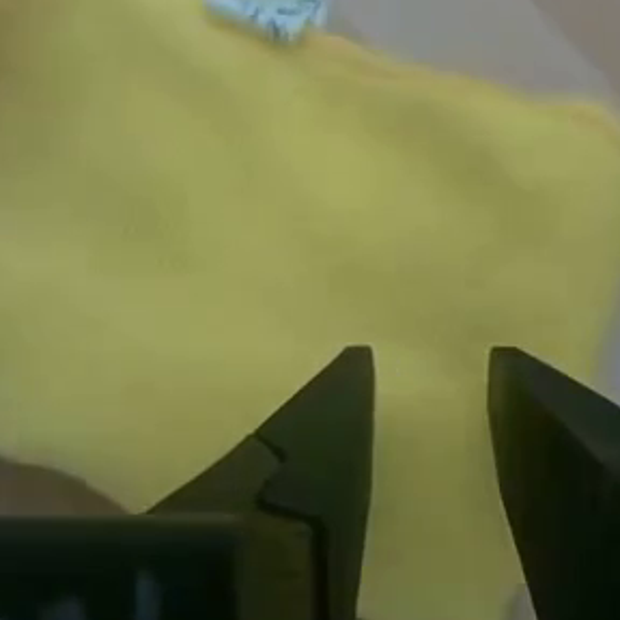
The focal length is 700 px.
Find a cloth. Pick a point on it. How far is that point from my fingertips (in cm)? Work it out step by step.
Where the fingertips would meet: pixel (433, 371), depth ≈ 10.9 cm
Cloth: pixel (173, 203), depth ≈ 13.2 cm
Forward = object depth - fingertip depth = 13.2 - 10.9 = 2.3 cm
Right of the fingertips ≈ -4.7 cm
Down from the fingertips ≈ -2.8 cm
Total distance = √(forward² + right² + down²) = √(2.3² + (-4.7)² + (-2.8)²) = 5.9 cm
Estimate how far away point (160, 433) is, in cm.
11.5
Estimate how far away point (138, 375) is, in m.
0.12
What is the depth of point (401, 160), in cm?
13.2
